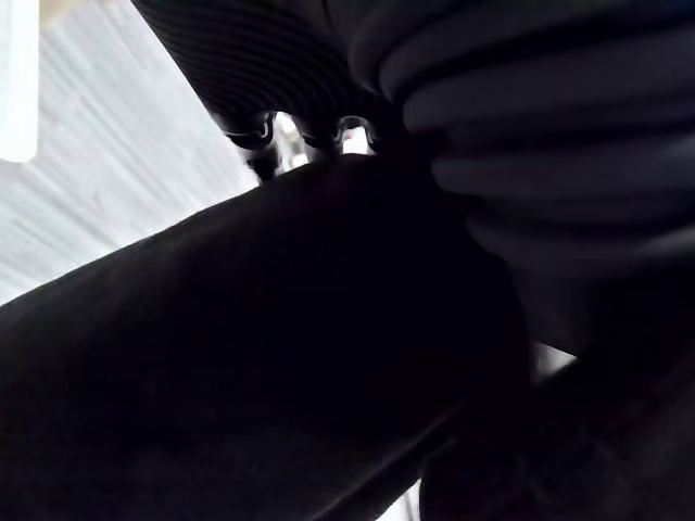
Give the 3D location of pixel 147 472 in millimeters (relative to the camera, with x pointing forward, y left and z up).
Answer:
(65, 41, -40)

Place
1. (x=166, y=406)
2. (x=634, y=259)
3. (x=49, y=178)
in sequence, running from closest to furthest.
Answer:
(x=634, y=259)
(x=166, y=406)
(x=49, y=178)

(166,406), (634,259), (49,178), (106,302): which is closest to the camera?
(634,259)

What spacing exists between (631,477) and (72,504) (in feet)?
0.38

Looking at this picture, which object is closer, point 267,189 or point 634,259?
point 634,259

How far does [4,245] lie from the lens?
2.421 feet

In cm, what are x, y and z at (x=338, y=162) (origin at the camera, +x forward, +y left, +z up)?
(11.0, 0.6, 3.7)

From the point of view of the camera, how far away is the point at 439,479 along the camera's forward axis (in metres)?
0.06

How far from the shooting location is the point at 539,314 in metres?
0.07

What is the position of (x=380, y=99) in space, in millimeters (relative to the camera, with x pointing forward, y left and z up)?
(91, -7, 48)

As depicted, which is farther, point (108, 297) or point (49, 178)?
point (49, 178)

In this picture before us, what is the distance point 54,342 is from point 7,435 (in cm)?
1.9

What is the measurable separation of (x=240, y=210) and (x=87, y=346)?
5.4cm

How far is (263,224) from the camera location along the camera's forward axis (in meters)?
0.10

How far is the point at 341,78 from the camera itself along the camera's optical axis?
8.6 centimetres

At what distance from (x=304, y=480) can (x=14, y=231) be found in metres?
1.07

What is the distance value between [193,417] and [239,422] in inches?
0.41

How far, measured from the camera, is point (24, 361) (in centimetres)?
6.7

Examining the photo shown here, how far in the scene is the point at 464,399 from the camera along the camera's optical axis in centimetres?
7.4

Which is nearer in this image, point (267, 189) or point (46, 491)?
point (46, 491)

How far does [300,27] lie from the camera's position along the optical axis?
0.07 metres

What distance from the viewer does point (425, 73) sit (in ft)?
0.19

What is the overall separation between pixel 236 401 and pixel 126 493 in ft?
0.08
